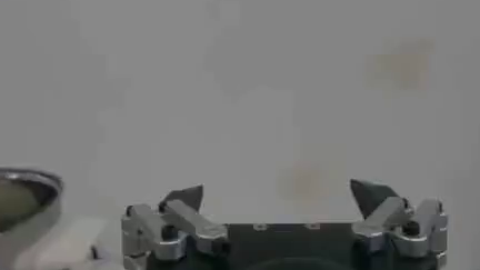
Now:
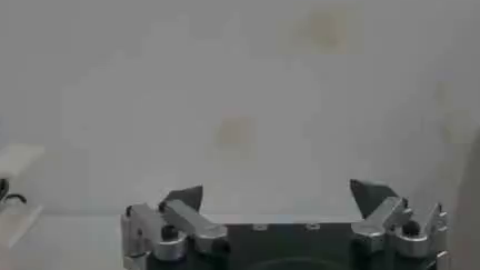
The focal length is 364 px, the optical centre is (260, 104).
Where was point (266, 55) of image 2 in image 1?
[340, 95]
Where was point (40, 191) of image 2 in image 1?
[108, 237]
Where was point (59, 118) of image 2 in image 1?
[125, 163]
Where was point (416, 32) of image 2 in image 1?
out of view
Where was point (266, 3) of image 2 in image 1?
[339, 39]
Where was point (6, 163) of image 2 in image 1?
[68, 251]
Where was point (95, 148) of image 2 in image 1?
[160, 194]
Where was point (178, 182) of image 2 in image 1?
hidden
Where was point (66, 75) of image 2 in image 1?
[131, 120]
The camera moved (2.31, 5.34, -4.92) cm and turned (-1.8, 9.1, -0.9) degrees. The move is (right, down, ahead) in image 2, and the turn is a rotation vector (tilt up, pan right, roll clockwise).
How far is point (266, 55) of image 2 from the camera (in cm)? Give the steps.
Same point in image 1: (340, 95)
Lens distortion: small
Corrected for the turn = (340, 95) rotated by (1.8, -9.1, 0.9) degrees = (281, 85)
Parallax in y = 85 − 55 = 30 px
Pixels from centre = 85 − 104 = -19 px
Depth = (focal length × move down − pixels from centre × move ahead) ÷ parallax = (364 × 5.34 − (-19) × (-4.92)) ÷ 30 = (1943.76 − 93.48) ÷ 30 = 1850.28 ÷ 30 = 61.7 cm
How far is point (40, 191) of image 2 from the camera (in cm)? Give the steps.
Same point in image 1: (108, 237)
Lens distortion: small
Corrected for the turn = (108, 237) rotated by (1.8, -9.1, 0.9) degrees = (35, 232)
Parallax in y = 232 − 191 = 41 px
Pixels from centre = 232 − 104 = 128 px
Depth = (focal length × move down − pixels from centre × move ahead) ÷ parallax = (364 × 5.34 − 128 × (-4.92)) ÷ 41 = (1943.76 − (-629.76)) ÷ 41 = 2573.52 ÷ 41 = 62.8 cm
